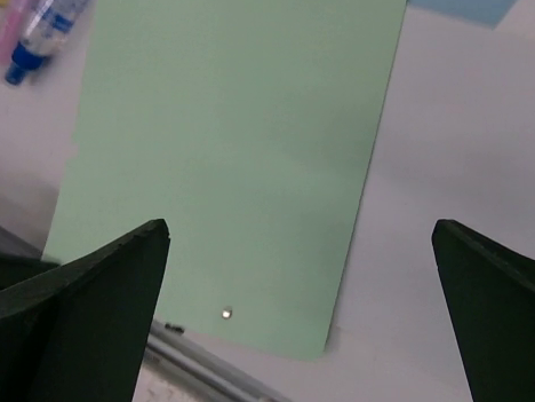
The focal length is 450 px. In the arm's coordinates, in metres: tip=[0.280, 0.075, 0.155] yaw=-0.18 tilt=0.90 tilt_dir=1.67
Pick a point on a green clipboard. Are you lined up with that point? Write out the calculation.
Green clipboard: at (230, 89)
Going straight down, the gripper lands at: (379, 198)
Gap right in the picture ≈ -0.108 m
Gap up in the picture ≈ 0.078 m
Picture right, in the arm's axes = (cos(yaw), sin(yaw)) = (cos(-0.18), sin(-0.18)) = (0.984, -0.179)
Picture up, in the arm's axes = (-sin(yaw), cos(yaw)) = (0.179, 0.984)
Move = gap right · picture right + gap up · picture up = -0.108 · (0.984, -0.179) + 0.078 · (0.179, 0.984) = (-0.092, 0.096) m
Goal = tip + move = (0.280, 0.075) + (-0.092, 0.096) = (0.188, 0.171) m
Length of the move = √((-0.092)² + 0.096²) = 0.133 m
Lined up (within 0.02 m)? 0.133 ≥ 0.02, so no
